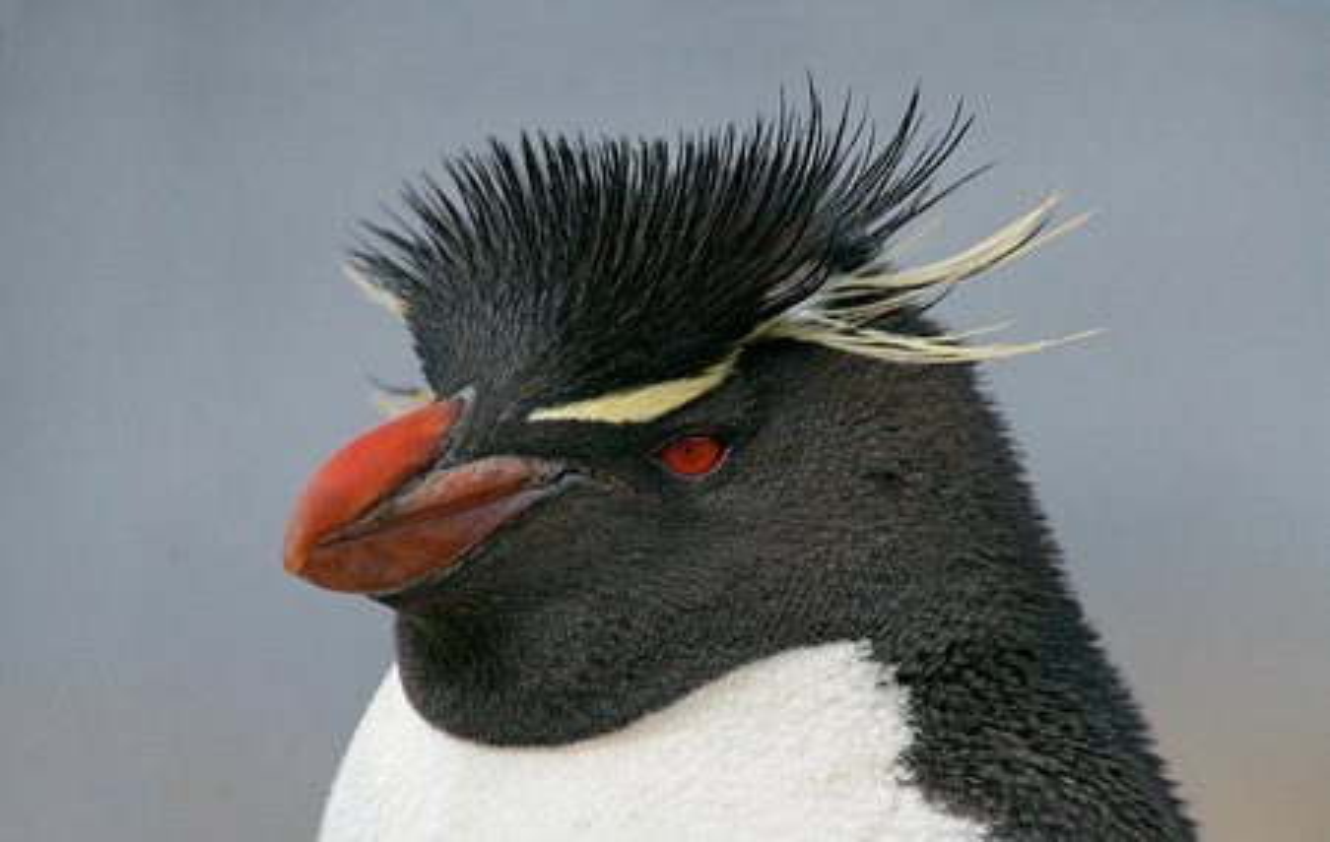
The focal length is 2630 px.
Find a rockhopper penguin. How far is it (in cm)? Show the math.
Location: (710, 515)
Edge pixels: (382, 231), (1189, 834)
Apparent span = √((1189 − 382)² + (834 − 231)²) = 1007 px
Physical span ≈ 17.0 cm
Distance from the camera = focal length × physical span ÷ apparent span = 2630 × 17.0 ÷ 1007 = 44.4 cm
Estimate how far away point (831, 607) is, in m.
0.44
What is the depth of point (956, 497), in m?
0.45
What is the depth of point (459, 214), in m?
0.48
